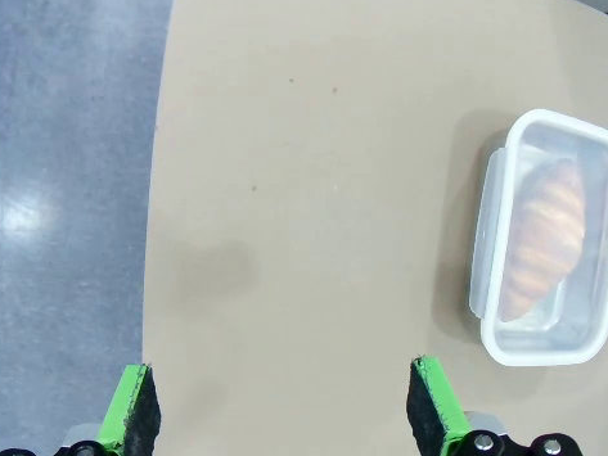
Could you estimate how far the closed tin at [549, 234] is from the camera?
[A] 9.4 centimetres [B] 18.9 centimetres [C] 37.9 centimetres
C

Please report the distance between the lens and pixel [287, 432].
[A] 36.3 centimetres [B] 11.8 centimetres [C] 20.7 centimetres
A

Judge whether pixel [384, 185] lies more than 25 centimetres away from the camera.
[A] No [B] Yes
B

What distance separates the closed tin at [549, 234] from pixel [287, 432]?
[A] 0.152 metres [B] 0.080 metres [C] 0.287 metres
C

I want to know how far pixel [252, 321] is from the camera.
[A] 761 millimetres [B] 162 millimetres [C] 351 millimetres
C

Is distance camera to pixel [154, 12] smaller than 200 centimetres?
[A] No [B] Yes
B

